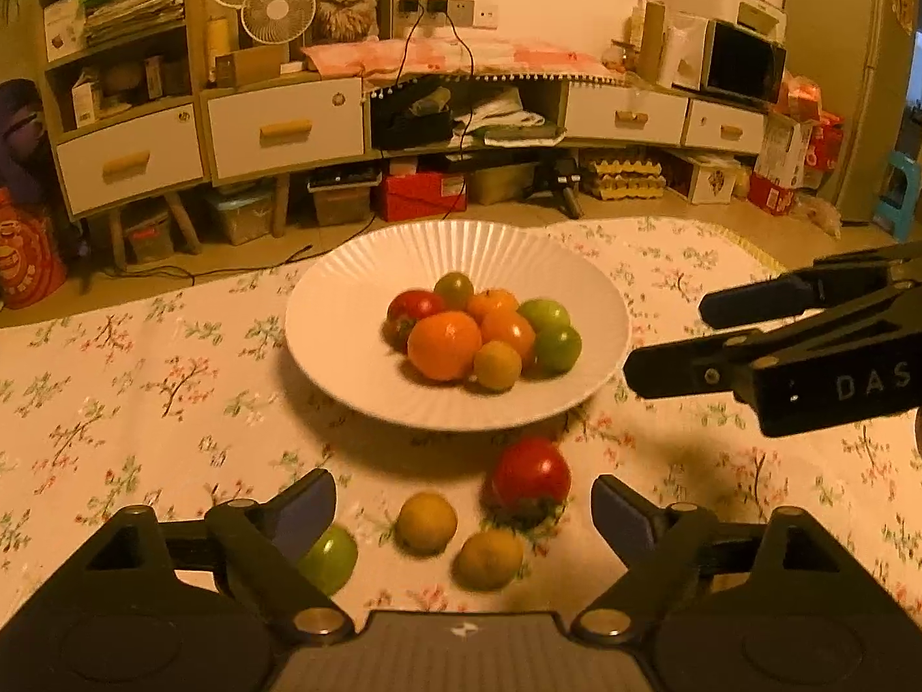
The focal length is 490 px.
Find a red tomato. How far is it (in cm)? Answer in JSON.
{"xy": [530, 479], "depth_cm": 21.4}
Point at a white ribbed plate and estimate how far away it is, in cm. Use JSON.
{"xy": [338, 306], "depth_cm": 31.1}
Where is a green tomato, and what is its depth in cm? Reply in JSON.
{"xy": [559, 347], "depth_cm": 26.1}
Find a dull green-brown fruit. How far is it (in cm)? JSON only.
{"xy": [425, 526], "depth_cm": 20.5}
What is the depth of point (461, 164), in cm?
121.8
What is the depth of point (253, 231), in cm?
114.2
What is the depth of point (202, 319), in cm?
33.3
